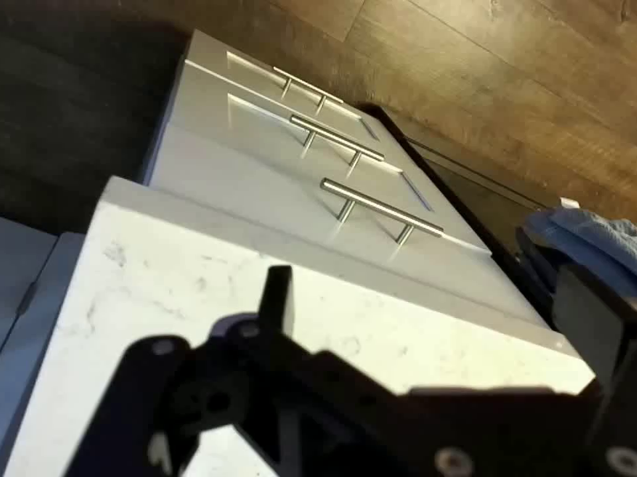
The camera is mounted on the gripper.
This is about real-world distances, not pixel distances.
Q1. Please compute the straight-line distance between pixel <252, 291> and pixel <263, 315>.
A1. 9.4 inches

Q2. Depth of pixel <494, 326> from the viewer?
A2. 17.2 inches

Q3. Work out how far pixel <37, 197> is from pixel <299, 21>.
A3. 30.3 inches

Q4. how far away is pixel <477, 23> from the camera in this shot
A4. 47.4 inches

